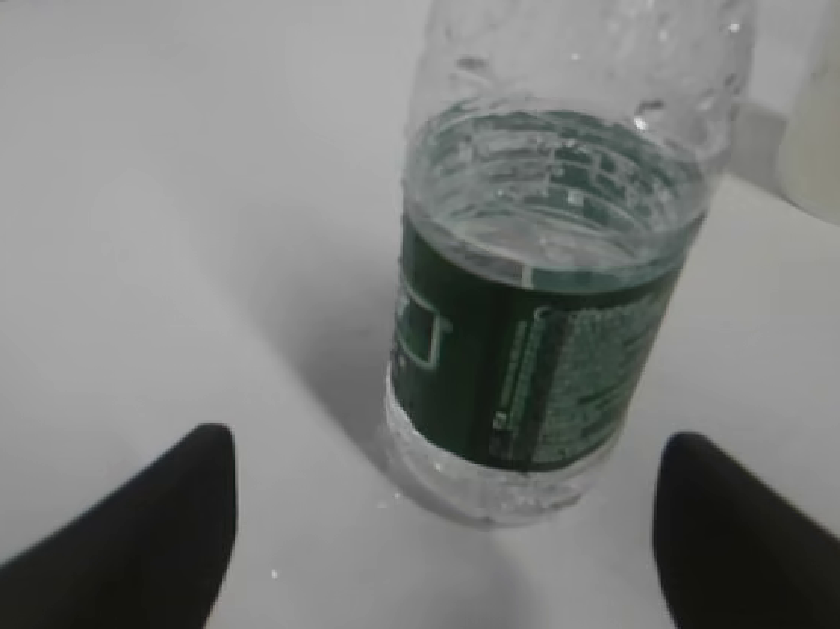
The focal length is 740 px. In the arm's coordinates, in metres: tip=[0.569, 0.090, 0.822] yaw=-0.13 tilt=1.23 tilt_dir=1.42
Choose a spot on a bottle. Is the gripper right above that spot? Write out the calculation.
Bottle: at (554, 244)
Spot straight below the gripper: (431, 625)
Offset right in the image ≈ 0.016 m
Offset up in the image ≈ 0.029 m
Image right, in the arm's axes = (cos(yaw), sin(yaw)) = (cos(-0.13), sin(-0.13)) = (0.992, -0.130)
Image up, in the arm's axes = (-sin(yaw), cos(yaw)) = (0.130, 0.992)
Move = offset right · image right + offset up · image up = 0.016 · (0.992, -0.130) + 0.029 · (0.130, 0.992) = (0.020, 0.027) m
Target = tip + move = (0.569, 0.090) + (0.020, 0.027) = (0.589, 0.117) m
Distance to move = √(0.020² + 0.027²) = 0.034 m
Lined up (within 0.02 m)? 0.034 ≥ 0.02, so no
